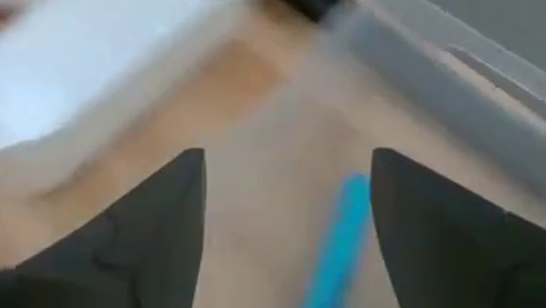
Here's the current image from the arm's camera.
At what distance from the camera does the blue marker near (334, 252) appear in inches? Answer: ~9 inches
Calculate the gripper-frame translation, excluding approach, that aligns the gripper with the blue marker near (334, 252). Give it in inches. Answer: right by 1 inch; down by 4 inches
